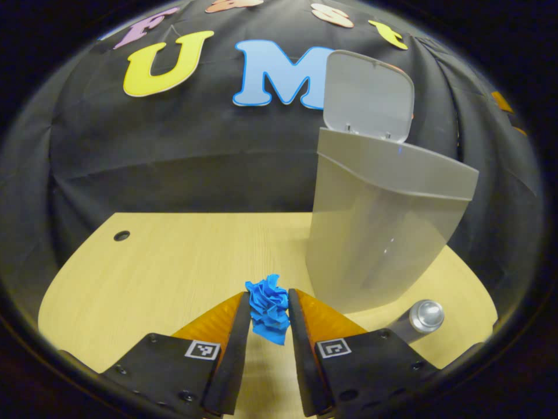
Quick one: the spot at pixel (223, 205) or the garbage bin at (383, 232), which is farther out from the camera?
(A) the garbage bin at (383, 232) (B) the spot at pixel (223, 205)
B
